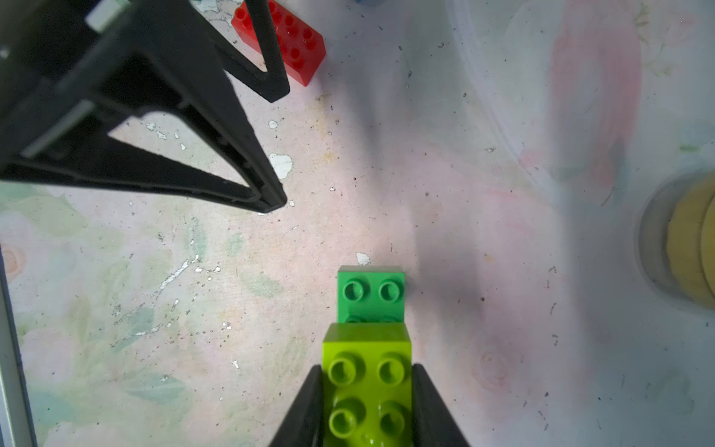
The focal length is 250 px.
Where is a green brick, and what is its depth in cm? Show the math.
Pixel: (371, 292)
Opposite edges: (337, 294), (403, 295)
Size in pixels = sqrt((403 - 337)**2 + (295 - 294)**2) = 66 px
Actual size ~ 2.7 cm
Depth = focal length * actual size / size in pixels = 250 * 2.7 / 66 = 10.2 cm
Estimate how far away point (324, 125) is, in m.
0.21
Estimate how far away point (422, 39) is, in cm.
21.4
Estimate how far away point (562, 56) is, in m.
0.22
